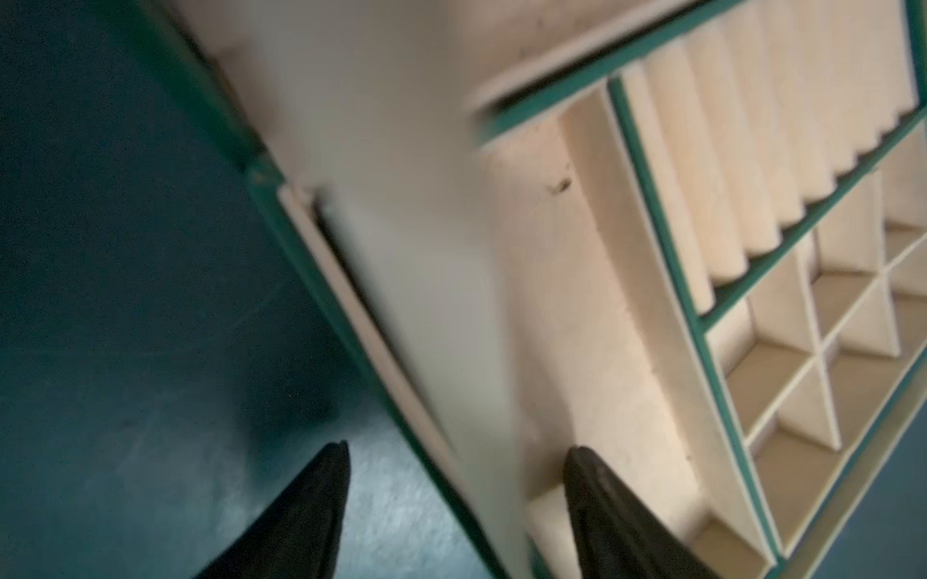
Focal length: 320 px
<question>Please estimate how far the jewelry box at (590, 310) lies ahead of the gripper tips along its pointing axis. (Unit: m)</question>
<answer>0.018 m.</answer>
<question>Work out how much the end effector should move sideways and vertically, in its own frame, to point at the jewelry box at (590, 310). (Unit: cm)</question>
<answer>Right by 3.8 cm / up by 3.9 cm.</answer>
